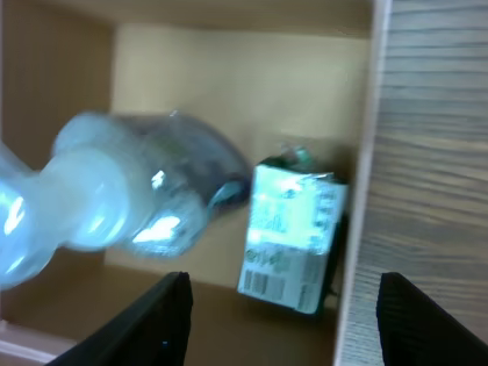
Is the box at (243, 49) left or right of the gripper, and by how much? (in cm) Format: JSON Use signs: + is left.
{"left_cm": 2.4}

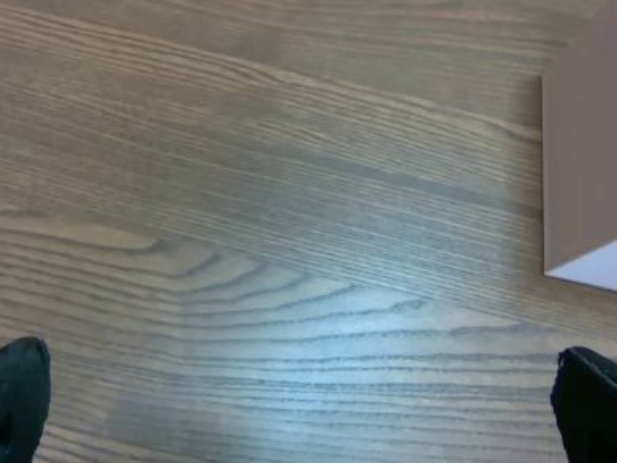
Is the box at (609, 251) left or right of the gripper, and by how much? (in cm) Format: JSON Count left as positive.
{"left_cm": -18.3}

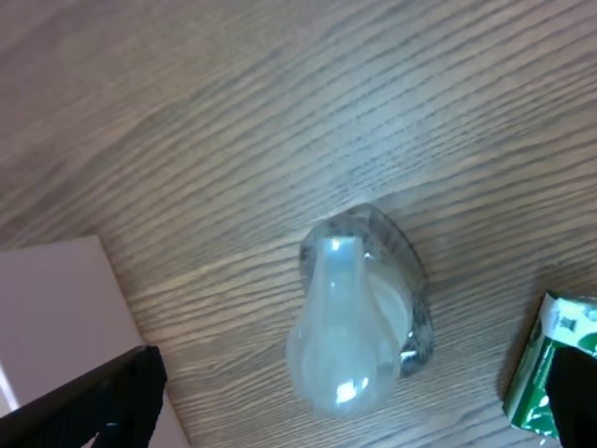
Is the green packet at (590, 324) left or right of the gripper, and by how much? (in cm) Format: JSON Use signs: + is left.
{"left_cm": -14.3}

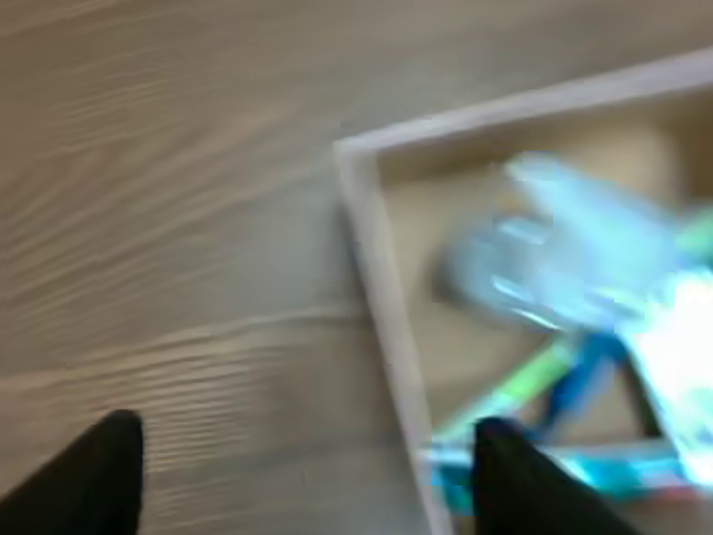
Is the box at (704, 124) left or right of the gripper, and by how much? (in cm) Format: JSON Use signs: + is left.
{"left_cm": -20.0}

